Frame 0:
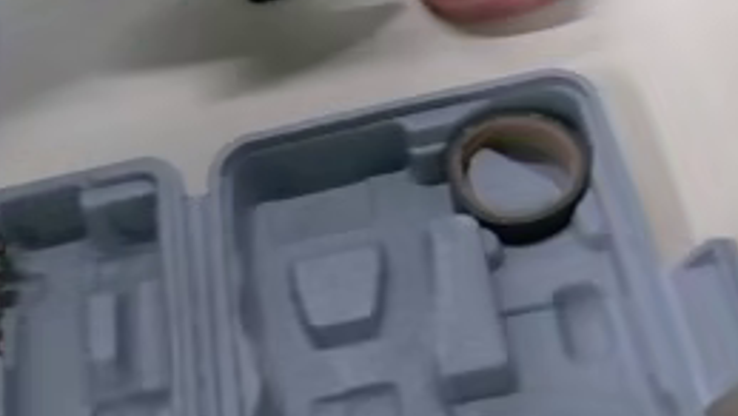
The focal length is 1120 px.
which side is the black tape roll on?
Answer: right
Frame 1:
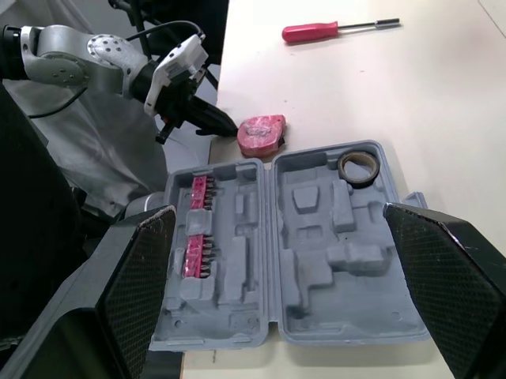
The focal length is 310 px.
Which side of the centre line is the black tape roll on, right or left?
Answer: right
